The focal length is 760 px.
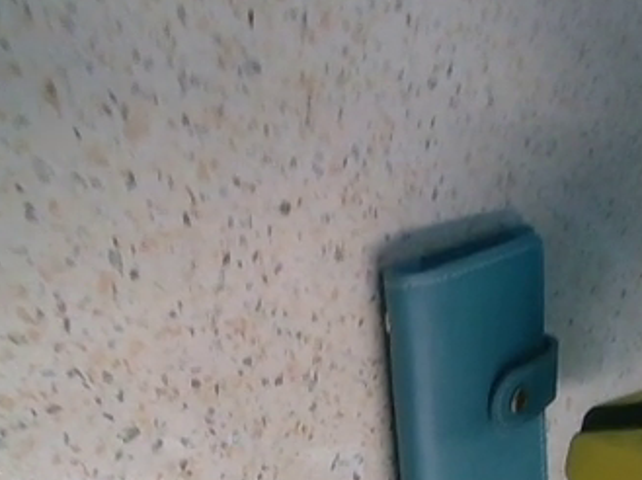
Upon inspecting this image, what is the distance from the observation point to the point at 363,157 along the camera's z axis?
224 mm

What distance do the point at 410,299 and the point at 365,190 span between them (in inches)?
1.37

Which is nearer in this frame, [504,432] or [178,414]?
[178,414]

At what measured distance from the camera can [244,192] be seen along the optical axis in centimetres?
19.5

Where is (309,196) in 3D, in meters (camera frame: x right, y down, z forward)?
(-0.003, -0.012, 0.210)

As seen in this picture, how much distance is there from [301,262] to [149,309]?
0.158 ft

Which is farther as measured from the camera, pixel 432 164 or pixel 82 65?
pixel 432 164

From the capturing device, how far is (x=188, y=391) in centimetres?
18.6

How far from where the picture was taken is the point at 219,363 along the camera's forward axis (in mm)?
192

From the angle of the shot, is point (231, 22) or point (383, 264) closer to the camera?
point (231, 22)

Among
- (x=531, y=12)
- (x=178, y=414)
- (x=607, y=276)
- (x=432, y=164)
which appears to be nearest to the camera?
(x=178, y=414)

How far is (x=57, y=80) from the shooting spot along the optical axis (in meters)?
0.161

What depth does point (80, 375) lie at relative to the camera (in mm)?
166

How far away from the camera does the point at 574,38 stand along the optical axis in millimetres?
299

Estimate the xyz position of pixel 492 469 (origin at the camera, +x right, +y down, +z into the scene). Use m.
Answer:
(0.058, 0.077, 0.249)

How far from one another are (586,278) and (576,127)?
0.063m

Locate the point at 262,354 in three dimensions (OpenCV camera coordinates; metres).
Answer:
(-0.016, 0.031, 0.201)

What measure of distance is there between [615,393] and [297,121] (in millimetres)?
224

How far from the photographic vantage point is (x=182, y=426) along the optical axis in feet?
0.608

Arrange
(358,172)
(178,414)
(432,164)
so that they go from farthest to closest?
(432,164), (358,172), (178,414)

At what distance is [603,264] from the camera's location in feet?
1.078

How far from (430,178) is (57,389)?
0.134m

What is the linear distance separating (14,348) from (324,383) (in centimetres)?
9.1
